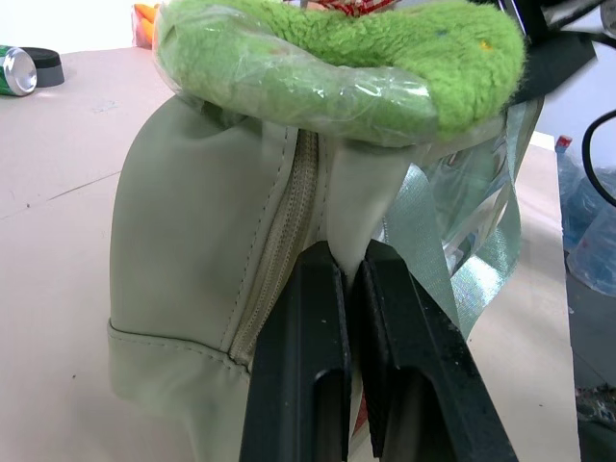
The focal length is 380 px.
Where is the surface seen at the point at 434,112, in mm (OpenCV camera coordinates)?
(22, -21, 67)

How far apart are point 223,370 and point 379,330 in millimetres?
62

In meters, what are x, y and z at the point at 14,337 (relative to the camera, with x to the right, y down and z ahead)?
(-0.148, 0.053, 0.187)

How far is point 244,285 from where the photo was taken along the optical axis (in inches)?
4.00

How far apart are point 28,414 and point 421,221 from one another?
177mm

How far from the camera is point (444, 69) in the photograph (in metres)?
0.069

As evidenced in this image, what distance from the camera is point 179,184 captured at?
0.334ft

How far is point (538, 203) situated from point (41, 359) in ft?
1.569

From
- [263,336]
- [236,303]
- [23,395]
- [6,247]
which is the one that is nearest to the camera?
[263,336]

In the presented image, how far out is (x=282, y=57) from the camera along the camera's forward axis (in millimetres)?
69

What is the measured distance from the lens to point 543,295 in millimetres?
287

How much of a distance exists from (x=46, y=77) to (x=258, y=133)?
0.530 metres

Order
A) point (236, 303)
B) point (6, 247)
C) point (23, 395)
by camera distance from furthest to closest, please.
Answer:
point (6, 247)
point (23, 395)
point (236, 303)

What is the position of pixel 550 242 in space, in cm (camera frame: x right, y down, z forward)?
(23.2, 1.0, 36.2)

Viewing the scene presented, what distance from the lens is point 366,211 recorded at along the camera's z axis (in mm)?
79

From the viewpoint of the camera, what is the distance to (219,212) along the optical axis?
0.099 meters

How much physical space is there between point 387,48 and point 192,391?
4.28 inches

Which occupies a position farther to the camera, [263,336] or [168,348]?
[168,348]

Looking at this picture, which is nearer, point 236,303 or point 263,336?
point 263,336

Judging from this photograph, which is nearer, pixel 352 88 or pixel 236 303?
pixel 352 88

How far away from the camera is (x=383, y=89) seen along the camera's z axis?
0.215 feet

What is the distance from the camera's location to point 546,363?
0.226 m

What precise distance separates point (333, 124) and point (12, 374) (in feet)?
0.632
